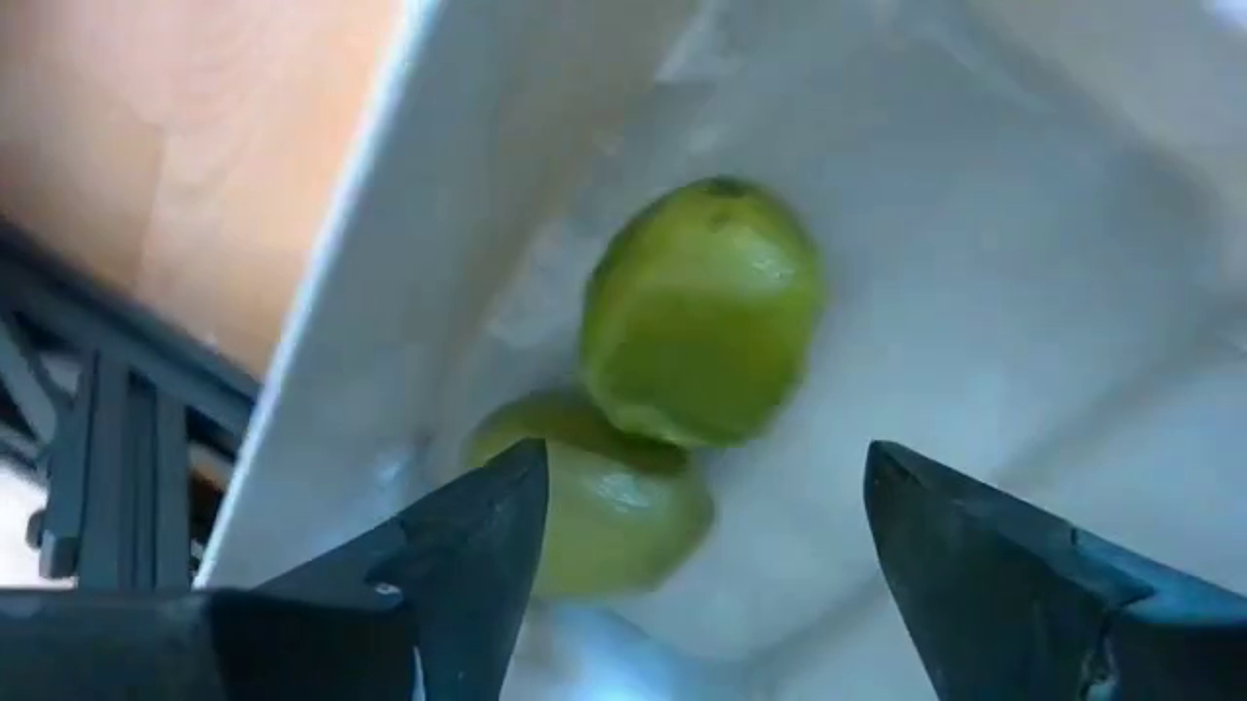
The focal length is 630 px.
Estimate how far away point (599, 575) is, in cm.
15.4
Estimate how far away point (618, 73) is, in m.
0.138
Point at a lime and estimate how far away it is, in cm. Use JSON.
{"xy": [708, 283], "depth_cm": 12.6}
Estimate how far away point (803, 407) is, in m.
0.167
